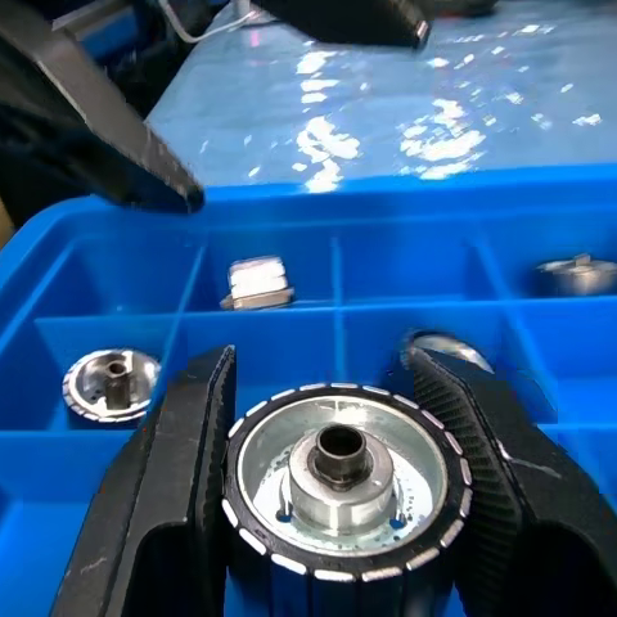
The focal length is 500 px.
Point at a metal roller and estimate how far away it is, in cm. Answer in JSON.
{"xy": [348, 494], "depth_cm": 6.7}
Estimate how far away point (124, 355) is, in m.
0.170
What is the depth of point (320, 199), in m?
0.184
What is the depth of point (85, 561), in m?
0.055
